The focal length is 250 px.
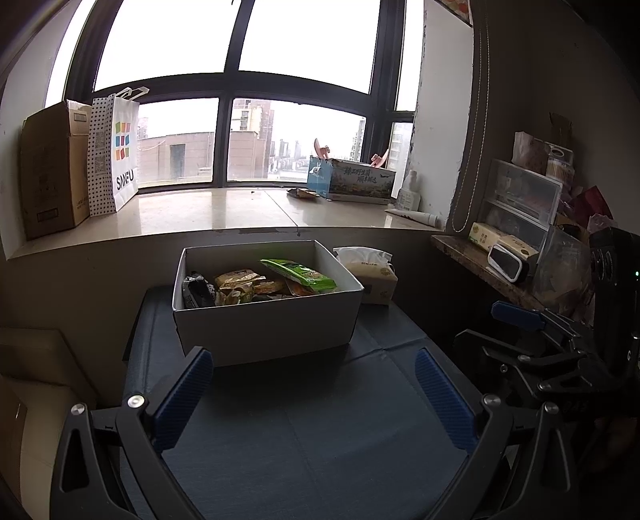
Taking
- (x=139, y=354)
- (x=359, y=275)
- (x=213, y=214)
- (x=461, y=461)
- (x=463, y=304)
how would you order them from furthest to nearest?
(x=463, y=304) > (x=213, y=214) > (x=359, y=275) > (x=139, y=354) > (x=461, y=461)

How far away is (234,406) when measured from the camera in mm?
297

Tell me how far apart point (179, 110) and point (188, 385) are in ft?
3.644

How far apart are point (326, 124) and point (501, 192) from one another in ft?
2.711

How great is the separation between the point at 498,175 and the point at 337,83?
0.812 meters

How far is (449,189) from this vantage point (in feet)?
2.435

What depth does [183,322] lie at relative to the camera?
11.31 inches

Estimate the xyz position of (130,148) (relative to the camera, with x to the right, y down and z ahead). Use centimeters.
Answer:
(-71.8, -50.1, 65.1)

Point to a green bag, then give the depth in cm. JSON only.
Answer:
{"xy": [298, 273], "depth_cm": 43.9}

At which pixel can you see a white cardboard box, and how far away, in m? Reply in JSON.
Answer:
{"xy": [264, 324], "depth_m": 0.342}

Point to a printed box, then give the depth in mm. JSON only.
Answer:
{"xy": [352, 179], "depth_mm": 894}

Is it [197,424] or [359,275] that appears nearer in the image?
[197,424]

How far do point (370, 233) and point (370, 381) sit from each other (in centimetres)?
42.4

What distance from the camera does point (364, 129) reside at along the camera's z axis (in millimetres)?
1065

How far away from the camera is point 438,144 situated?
0.740 metres

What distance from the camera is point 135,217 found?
0.547 metres

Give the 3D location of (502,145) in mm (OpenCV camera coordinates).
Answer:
(748, -528, 663)

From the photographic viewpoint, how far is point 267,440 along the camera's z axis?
261 millimetres

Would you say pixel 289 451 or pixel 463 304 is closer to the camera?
pixel 289 451

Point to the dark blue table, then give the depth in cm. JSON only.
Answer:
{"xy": [320, 432], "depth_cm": 28.2}

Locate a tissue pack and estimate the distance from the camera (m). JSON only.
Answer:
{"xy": [372, 275], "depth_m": 0.528}

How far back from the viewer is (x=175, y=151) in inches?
32.39

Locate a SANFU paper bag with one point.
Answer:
(116, 155)
